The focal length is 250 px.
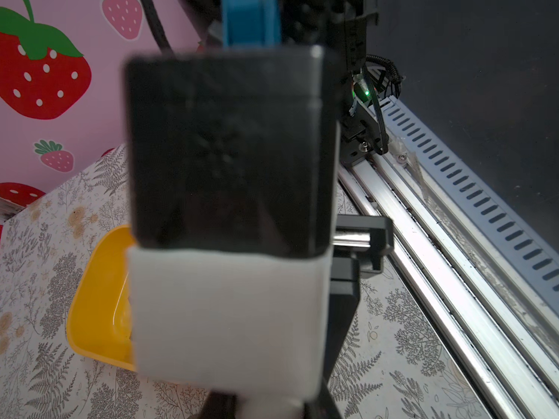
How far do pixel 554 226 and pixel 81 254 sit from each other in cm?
69.3

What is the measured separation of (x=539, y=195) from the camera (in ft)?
0.935

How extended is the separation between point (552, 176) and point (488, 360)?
0.202m

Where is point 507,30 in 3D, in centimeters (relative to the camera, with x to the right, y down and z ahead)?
(32.4, -23.7, 38.3)

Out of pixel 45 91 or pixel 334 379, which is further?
pixel 45 91

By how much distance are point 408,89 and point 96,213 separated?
600 millimetres

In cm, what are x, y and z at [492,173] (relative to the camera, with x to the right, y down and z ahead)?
(25.2, -3.8, 30.8)

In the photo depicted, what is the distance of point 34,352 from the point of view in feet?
1.313

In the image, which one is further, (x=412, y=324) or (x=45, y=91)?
(x=45, y=91)

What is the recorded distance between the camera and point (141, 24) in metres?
0.485

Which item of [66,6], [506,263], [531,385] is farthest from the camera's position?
[66,6]

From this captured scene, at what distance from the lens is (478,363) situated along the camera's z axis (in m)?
0.241

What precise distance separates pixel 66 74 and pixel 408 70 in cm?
62.5

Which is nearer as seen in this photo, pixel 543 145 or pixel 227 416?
pixel 227 416

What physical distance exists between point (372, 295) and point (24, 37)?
0.675m

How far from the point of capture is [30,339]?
413mm

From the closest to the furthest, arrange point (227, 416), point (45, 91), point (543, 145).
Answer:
1. point (227, 416)
2. point (543, 145)
3. point (45, 91)

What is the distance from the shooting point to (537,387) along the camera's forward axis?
22.4cm

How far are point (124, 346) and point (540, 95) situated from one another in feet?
2.069

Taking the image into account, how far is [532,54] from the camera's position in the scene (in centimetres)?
35.6

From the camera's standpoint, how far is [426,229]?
30.7 cm

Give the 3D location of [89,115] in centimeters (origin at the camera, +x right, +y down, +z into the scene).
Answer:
(-42.6, -19.7, 55.8)

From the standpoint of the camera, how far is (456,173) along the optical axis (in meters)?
0.320
